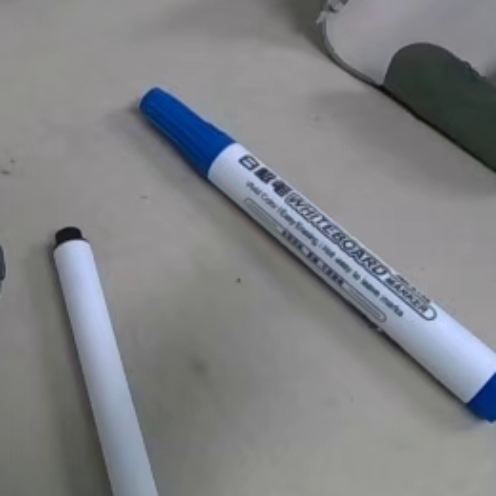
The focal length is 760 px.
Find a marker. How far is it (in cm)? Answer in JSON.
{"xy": [468, 367], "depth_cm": 15.4}
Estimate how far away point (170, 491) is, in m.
0.141
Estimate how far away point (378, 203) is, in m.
0.192
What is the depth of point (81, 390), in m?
0.151
